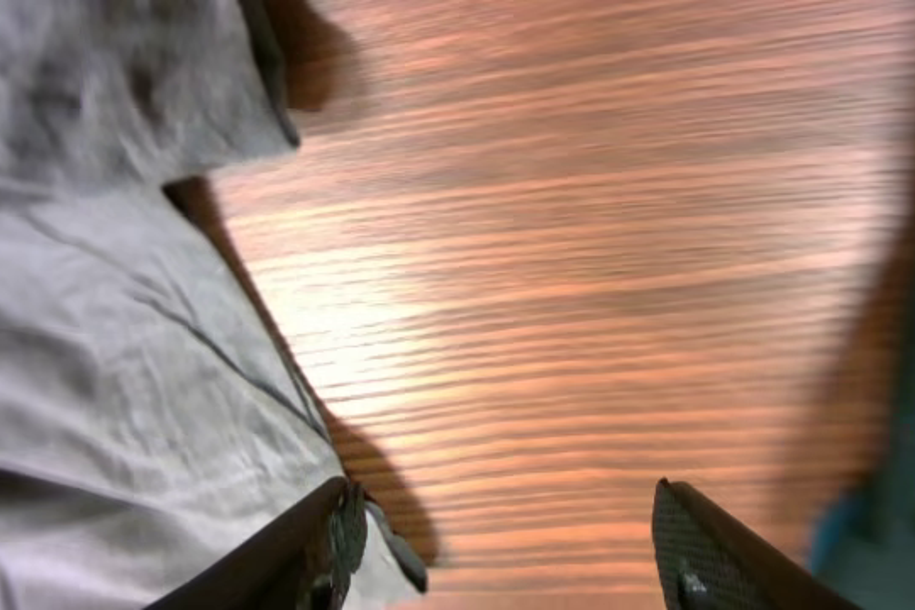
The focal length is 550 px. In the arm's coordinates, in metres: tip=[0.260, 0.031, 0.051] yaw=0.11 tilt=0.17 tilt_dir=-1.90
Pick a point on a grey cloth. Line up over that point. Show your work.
Grey cloth: pixel (149, 439)
Spot straight below the gripper: (527, 304)
Error right in the image ≈ -0.133 m
Error up in the image ≈ -0.069 m
Image right, in the arm's axes = (cos(yaw), sin(yaw)) = (cos(0.11), sin(0.11)) = (0.994, 0.110)
Image up, in the arm's axes = (-sin(yaw), cos(yaw)) = (-0.110, 0.994)
Move = error right × image right + error up × image up = -0.133 × (0.994, 0.110) + (-0.069) × (-0.110, 0.994) = (-0.125, -0.083) m
New position = tip + move = (0.260, 0.031) + (-0.125, -0.083) = (0.135, -0.052) m
Distance to move = √((-0.125)² + (-0.083)²) = 0.150 m
Lined up already (within 0.02 m)? 0.150 ≥ 0.02, so no
